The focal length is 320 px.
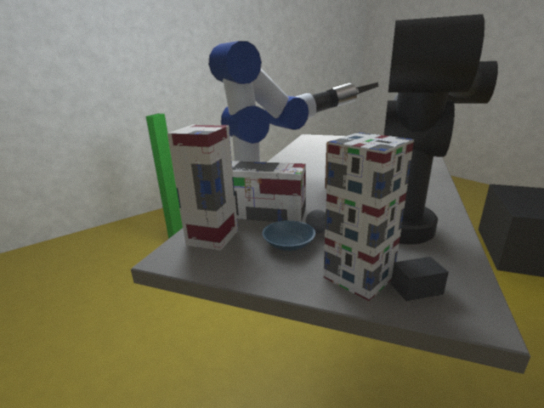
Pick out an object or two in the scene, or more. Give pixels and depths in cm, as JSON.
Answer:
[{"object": "bowl", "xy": [288, 235], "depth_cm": 56.9}, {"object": "box", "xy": [269, 190], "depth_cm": 60.3}, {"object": "ball", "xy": [316, 220], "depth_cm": 55.6}]

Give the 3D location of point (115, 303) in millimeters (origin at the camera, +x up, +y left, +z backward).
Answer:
(-568, 892, -1822)

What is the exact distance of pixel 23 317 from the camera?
1.746 meters

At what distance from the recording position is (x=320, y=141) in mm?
1246

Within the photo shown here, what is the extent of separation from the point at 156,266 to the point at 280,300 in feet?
0.690

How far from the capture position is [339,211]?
15.77 inches

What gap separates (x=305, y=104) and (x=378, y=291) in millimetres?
507

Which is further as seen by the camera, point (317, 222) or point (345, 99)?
point (345, 99)

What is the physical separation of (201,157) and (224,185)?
0.229ft

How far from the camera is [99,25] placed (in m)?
2.328

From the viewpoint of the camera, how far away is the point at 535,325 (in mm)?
1574

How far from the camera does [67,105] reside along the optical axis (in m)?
2.357

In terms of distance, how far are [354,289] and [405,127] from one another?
0.817 ft

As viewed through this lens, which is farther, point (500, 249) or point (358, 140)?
point (500, 249)

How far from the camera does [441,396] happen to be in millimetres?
1259

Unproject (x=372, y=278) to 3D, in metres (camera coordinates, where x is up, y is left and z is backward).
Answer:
(-0.093, -0.126, -0.399)

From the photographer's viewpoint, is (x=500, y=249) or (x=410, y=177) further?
(x=500, y=249)

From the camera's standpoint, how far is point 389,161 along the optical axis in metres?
0.345
